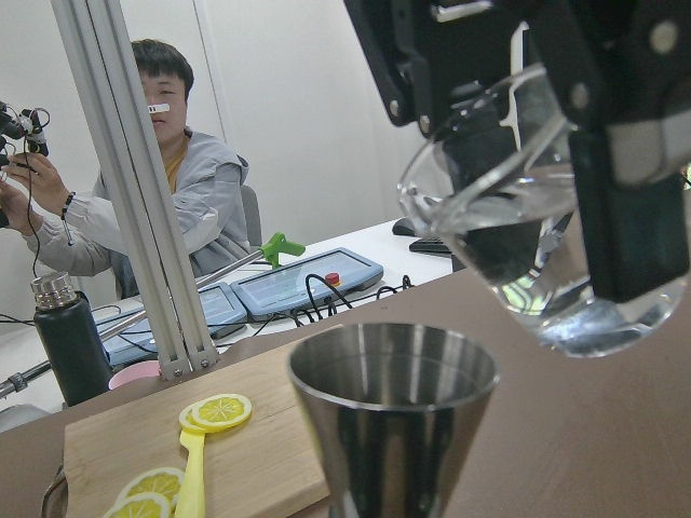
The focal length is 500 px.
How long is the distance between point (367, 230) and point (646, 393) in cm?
105.4

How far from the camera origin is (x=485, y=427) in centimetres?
44.5

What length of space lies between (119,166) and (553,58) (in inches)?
20.22

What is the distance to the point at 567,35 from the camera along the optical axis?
103 millimetres

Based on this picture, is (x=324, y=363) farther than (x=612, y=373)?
No

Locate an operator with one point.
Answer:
(173,183)

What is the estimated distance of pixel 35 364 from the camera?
96.9cm

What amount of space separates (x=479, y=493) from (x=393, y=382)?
0.737ft

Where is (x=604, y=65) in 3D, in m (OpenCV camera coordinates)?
(0.052, -0.040, 0.101)

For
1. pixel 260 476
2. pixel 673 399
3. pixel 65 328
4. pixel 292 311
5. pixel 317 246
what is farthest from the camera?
pixel 317 246

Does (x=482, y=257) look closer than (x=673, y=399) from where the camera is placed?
Yes

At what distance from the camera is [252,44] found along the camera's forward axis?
243.9cm

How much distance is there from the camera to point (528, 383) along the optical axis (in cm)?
49.6

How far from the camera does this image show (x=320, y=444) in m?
0.15

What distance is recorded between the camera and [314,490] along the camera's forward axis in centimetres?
39.2

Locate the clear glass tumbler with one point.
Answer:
(528, 204)

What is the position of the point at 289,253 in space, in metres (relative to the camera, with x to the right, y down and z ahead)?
(-0.135, -0.021, 1.201)

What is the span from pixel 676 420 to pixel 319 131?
2464 millimetres

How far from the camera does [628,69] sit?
0.330 ft
